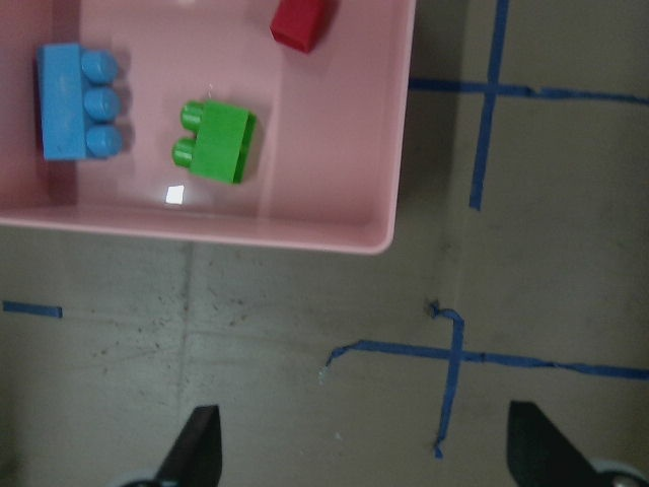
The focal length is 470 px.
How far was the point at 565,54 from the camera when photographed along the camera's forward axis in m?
0.39

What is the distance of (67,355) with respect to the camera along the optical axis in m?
0.46

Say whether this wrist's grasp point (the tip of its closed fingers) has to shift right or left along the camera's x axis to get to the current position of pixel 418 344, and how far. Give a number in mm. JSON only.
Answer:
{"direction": "right", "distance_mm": 72}

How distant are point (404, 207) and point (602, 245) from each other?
0.17 metres

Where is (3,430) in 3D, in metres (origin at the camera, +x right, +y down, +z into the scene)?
(-0.324, 0.188, 0.469)

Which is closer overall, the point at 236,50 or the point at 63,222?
the point at 63,222

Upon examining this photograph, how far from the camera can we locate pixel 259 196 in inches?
16.67

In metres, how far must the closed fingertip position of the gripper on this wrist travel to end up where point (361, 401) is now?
0.29

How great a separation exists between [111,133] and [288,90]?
0.16m

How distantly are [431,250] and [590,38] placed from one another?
0.22 m

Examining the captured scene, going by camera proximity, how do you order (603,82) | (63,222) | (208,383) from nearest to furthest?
(63,222), (603,82), (208,383)

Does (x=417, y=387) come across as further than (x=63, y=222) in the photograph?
Yes

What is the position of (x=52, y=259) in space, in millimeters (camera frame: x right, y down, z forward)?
(-259, 15, 445)

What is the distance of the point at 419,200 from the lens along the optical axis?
41.5 cm

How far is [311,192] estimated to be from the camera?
16.52 inches

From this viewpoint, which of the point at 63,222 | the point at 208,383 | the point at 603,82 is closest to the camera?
the point at 63,222

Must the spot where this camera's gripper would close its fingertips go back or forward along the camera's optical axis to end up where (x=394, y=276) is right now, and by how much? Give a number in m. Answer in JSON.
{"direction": "forward", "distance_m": 0.265}

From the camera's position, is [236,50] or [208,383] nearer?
[236,50]

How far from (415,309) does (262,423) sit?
0.597ft

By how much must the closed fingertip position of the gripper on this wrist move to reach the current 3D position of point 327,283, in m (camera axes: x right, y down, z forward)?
(-0.011, -0.021, 0.270)

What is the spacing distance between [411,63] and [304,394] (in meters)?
0.31

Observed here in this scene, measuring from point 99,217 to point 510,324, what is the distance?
363 mm

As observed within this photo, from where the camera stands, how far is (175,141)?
16.63 inches

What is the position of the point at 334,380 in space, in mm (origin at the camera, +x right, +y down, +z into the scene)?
(7, 128, 440)

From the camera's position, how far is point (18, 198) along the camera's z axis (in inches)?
15.65

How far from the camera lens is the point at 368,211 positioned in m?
0.42

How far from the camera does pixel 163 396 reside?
453 millimetres
